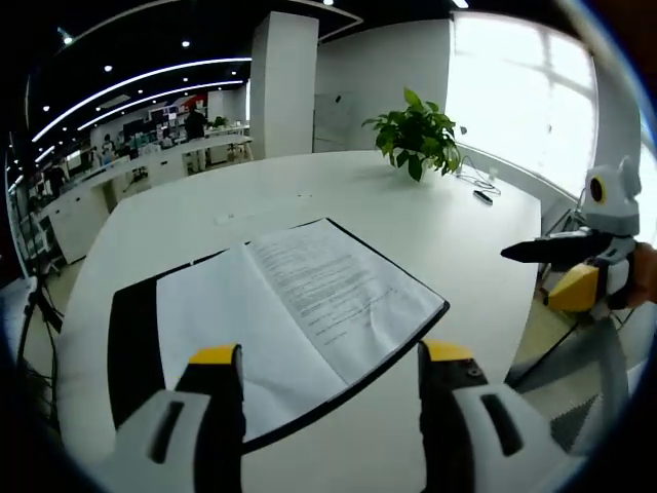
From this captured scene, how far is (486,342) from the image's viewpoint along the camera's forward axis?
0.728 ft

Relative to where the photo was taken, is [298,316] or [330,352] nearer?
[330,352]

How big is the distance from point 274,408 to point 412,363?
15.8 cm

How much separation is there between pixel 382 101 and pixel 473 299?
2.929 metres

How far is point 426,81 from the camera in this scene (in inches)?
70.94

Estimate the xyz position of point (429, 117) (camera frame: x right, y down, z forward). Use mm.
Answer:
(381, -497, 662)

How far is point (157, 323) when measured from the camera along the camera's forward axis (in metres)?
0.219

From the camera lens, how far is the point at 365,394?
18.1cm

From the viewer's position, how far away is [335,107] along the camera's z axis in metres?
2.890

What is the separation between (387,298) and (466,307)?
0.135 metres

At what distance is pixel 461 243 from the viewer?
1.415 feet

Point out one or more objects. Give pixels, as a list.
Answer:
- folder [134, 329]

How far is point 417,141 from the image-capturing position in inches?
26.47

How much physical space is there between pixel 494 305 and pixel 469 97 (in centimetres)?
239.7

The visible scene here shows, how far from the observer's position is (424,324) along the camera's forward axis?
0.824 feet

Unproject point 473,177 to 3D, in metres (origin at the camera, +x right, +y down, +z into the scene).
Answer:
(0.911, -0.442, 1.106)

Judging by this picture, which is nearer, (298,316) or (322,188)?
(298,316)
